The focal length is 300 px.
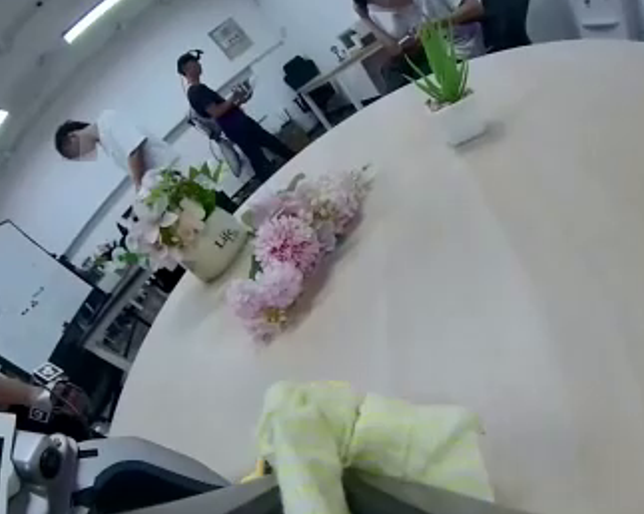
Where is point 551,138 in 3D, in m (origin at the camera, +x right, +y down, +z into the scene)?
(0.205, -0.118, 0.238)

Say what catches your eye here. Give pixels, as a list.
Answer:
- pale yellow-green cloth [329,493]

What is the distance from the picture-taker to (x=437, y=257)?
21.8 centimetres

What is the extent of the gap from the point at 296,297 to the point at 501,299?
0.172 m

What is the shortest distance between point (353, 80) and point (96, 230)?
160.90 inches

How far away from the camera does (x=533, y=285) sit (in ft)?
0.506

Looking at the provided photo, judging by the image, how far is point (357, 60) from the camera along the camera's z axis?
111.22 inches

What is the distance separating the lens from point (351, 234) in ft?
1.049

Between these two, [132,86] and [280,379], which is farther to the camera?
[132,86]

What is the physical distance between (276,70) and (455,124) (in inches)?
210.52

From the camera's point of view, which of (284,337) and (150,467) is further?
(284,337)

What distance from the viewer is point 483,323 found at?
0.516 ft

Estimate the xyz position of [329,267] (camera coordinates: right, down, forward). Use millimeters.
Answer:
(8, 11, 299)

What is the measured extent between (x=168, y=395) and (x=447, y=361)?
35.2 centimetres

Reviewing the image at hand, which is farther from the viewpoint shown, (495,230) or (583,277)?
(495,230)

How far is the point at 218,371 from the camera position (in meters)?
0.299

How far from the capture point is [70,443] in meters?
0.134

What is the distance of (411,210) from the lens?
28.5 cm
